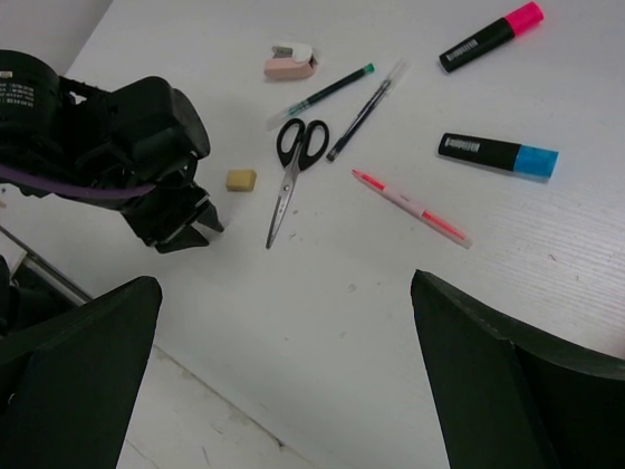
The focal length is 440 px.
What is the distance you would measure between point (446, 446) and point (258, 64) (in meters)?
0.545

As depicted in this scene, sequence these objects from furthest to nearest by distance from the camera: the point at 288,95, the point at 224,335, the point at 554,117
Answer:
the point at 288,95 > the point at 224,335 > the point at 554,117

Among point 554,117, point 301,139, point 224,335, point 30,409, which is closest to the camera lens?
point 30,409

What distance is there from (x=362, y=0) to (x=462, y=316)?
540mm

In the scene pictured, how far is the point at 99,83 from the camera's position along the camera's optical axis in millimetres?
683

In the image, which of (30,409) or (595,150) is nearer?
(30,409)

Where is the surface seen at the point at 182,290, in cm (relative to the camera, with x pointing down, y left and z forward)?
(6.5, 15.1, 50.8)

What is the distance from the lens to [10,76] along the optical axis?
268 mm

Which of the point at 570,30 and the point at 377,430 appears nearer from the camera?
the point at 377,430

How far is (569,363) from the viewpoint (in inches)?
2.93

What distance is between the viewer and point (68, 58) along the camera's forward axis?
29.67 inches

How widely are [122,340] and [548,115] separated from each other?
435mm

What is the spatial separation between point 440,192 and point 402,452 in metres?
0.239

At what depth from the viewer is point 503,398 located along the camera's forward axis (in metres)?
0.084

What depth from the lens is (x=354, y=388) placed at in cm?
40.9

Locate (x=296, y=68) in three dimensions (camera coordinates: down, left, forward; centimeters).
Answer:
(-19.9, 2.0, 52.4)

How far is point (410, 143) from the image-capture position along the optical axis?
18.27 inches

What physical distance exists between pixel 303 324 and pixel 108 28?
615mm

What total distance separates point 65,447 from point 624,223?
0.425 meters

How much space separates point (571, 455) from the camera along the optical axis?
65mm

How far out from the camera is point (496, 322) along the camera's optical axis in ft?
0.325

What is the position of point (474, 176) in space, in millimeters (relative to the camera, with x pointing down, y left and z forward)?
(-56, -157, 429)
